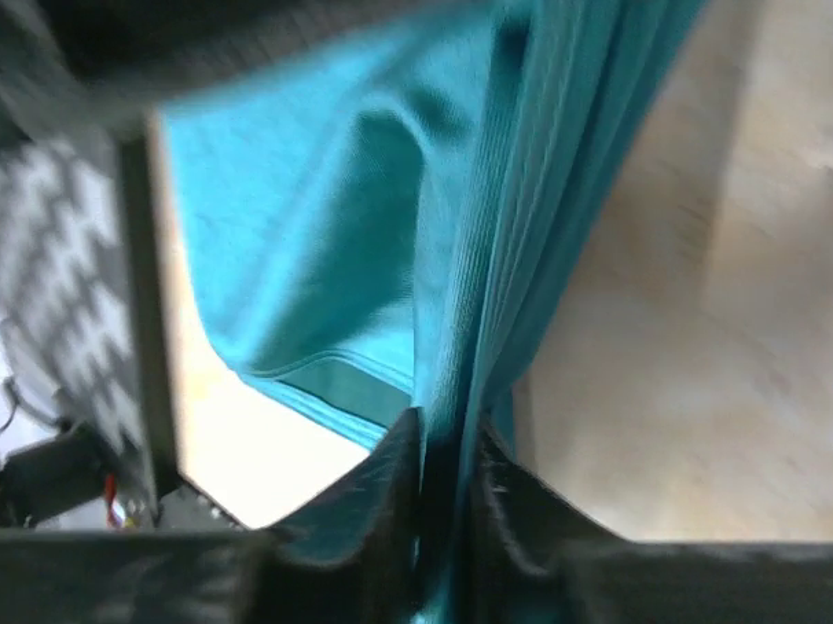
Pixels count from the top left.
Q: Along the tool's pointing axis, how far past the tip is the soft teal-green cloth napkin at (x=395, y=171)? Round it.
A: 7cm
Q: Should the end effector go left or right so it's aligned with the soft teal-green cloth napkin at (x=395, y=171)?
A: left
